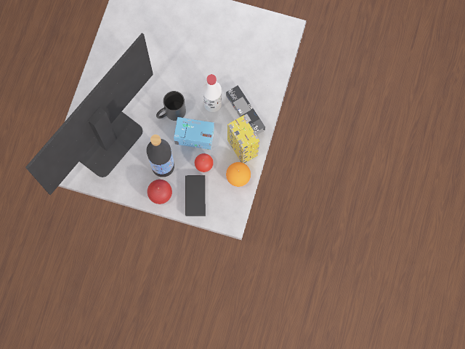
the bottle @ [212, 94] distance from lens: 9ft
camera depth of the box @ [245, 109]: 9ft
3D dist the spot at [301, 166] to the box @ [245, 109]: 3ft
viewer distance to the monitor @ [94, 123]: 8ft
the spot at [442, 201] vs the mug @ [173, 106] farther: the spot at [442, 201]
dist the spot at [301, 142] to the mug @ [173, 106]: 4ft
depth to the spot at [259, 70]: 9ft
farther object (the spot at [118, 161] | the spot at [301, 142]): the spot at [301, 142]
